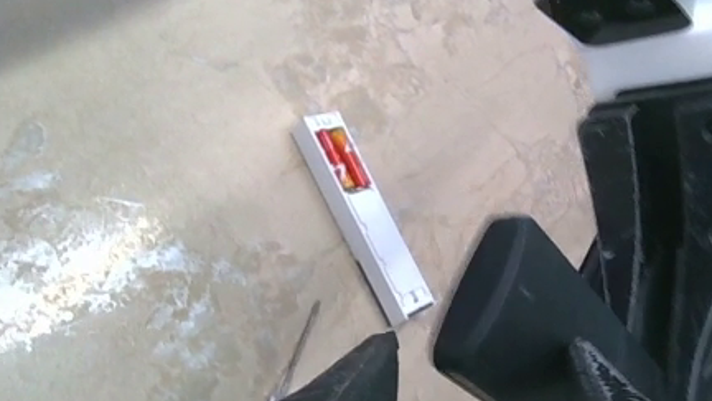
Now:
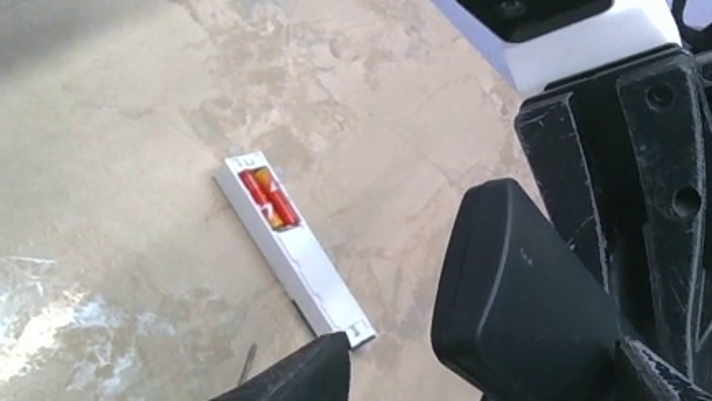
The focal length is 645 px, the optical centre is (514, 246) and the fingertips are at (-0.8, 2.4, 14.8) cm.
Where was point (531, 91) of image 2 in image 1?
[602, 94]
